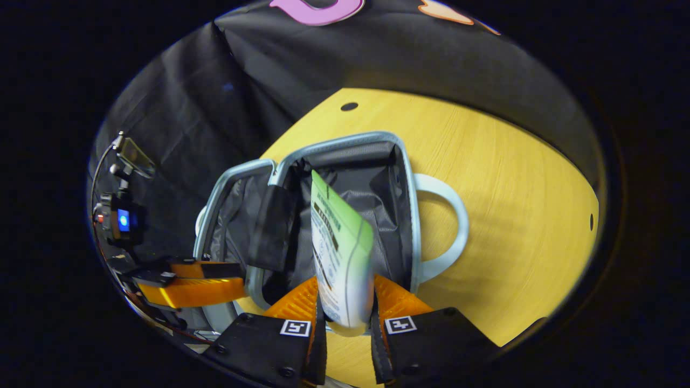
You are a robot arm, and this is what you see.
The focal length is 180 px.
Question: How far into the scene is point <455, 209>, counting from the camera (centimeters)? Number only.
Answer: 20

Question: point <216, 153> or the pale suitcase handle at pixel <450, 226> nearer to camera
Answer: pale suitcase handle at pixel <450, 226>

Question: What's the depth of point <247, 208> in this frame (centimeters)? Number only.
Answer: 32

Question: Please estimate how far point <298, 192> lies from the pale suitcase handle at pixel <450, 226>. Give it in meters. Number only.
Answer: 0.28

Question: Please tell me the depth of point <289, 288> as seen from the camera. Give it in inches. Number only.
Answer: 9

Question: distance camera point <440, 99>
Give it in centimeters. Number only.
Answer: 36

